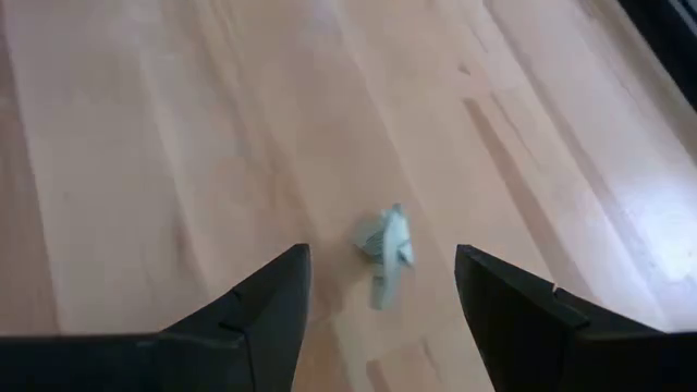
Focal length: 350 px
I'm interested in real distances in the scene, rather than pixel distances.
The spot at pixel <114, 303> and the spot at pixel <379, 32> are 16.8 cm apart.
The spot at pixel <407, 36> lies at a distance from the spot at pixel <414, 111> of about 4.7 cm.
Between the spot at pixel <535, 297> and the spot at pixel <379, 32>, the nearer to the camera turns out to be the spot at pixel <535, 297>.
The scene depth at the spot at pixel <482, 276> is 8.7 cm.
